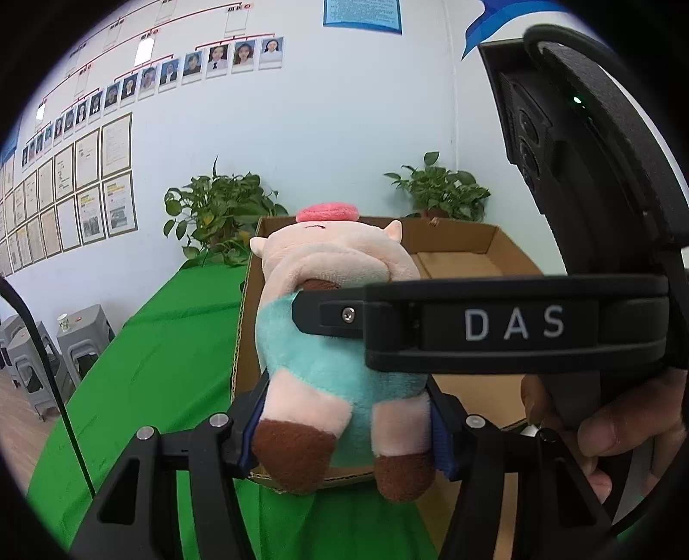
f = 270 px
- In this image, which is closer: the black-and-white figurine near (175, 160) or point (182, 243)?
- This photo doesn't show any black-and-white figurine.
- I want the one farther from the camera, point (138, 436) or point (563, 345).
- Point (138, 436) is further away.
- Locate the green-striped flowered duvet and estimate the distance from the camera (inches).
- No green-striped flowered duvet in view, so I can't say.
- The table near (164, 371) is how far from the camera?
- Depth: 12.8 inches.
